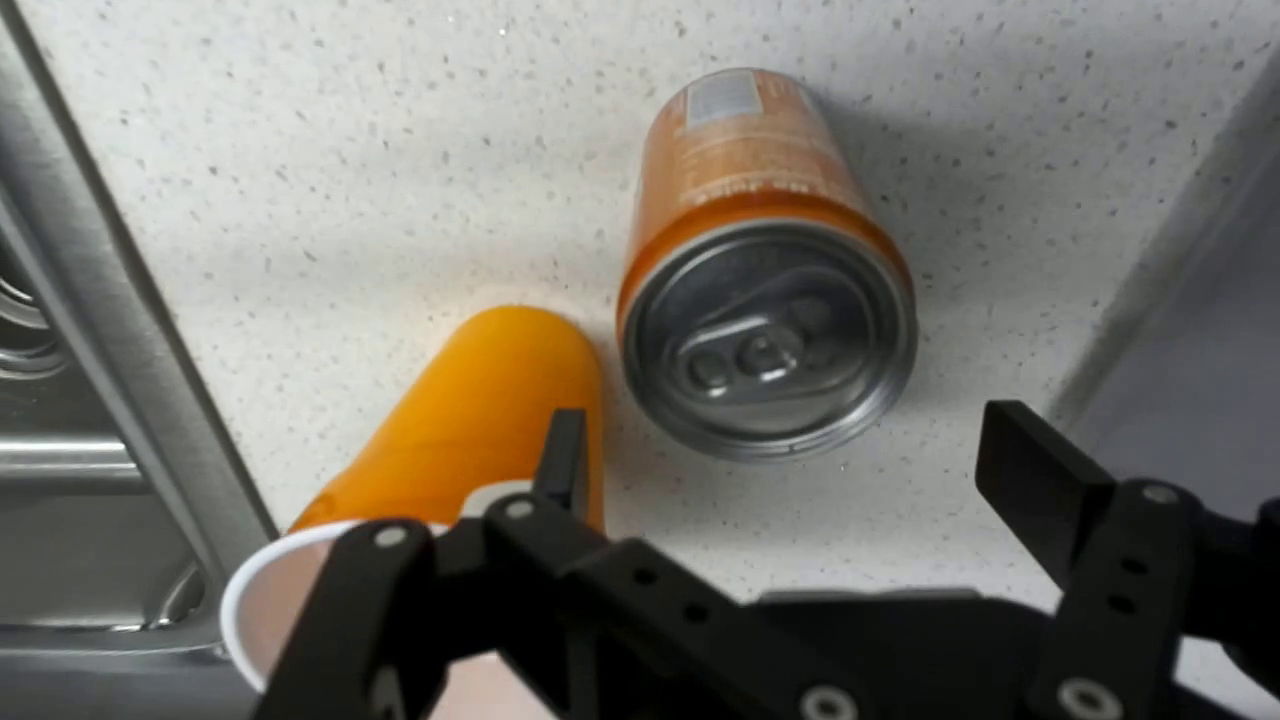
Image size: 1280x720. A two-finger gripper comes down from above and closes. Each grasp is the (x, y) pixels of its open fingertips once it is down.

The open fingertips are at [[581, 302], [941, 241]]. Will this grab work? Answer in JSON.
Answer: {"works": true}

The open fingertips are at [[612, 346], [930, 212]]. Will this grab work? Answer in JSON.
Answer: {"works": true}

